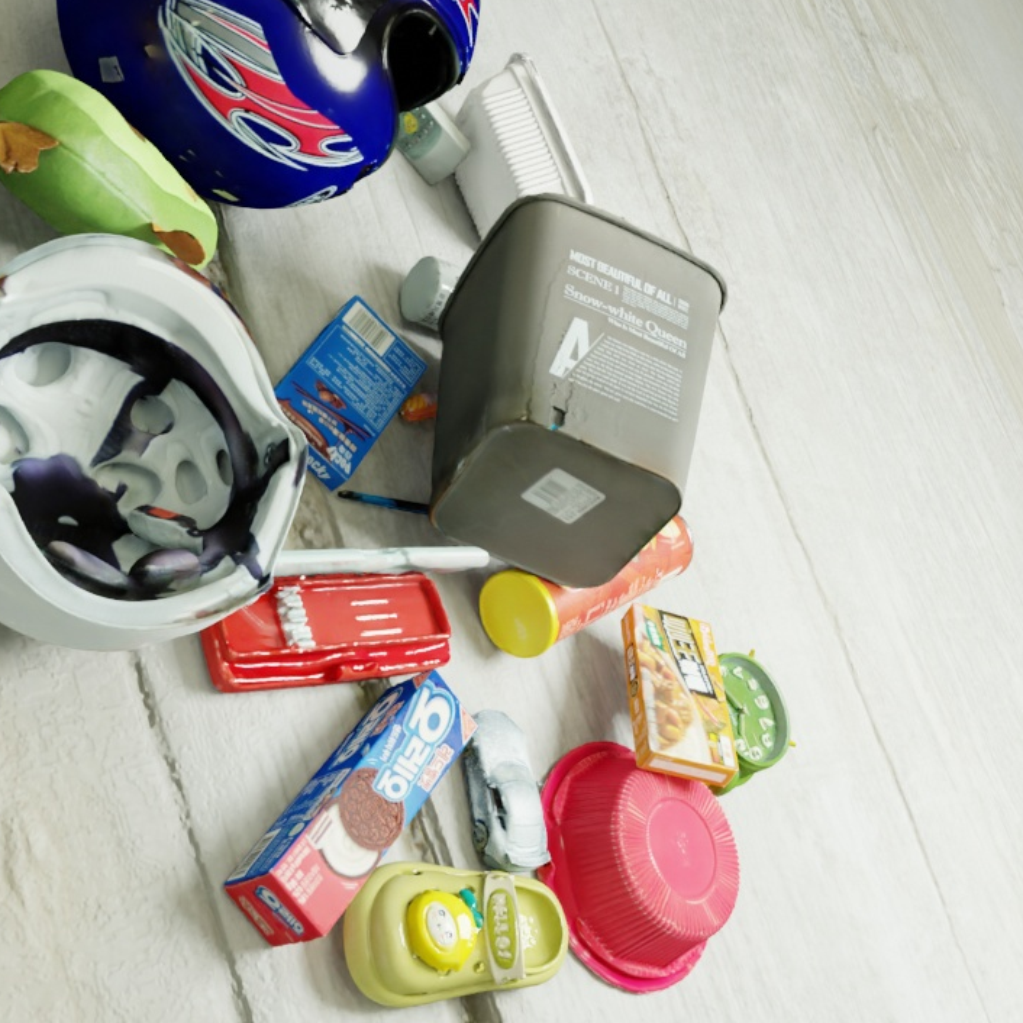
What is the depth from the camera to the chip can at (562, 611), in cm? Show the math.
Edges: (480, 622), (692, 557)
Physical span parallel to the image plane ≈ 18.2 cm
Apparent span = √((692 − 480)² + (622 − 557)²) = 222 px
Focal length ≈ 1330 px
Depth = focal length × physical span / apparent span = 1330 × 18.2 / 222 = 109.0 cm
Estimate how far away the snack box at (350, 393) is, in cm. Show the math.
Edges: (413, 348), (310, 471)
Physical span parallel to the image plane ≈ 12.5 cm
Apparent span = √((413 − 310)² + (471 − 348)²) = 160 px
Depth = focal length × physical span / apparent span = 1330 × 12.5 / 160 = 103.9 cm
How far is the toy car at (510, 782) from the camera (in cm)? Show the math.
Edges: (493, 710), (518, 874)
Physical span parallel to the image plane ≈ 12.1 cm
Apparent span = √((518 − 493)² + (874 − 710)²) = 166 px
Depth = focal length × physical span / apparent span = 1330 × 12.1 / 166 = 96.9 cm
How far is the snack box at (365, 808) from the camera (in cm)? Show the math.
Edges: (449, 686), (259, 933)
Physical span parallel to the image plane ≈ 20.5 cm
Apparent span = √((449 − 259)² + (933 − 686)²) = 312 px
Depth = focal length × physical span / apparent span = 1330 × 20.5 / 312 = 87.4 cm
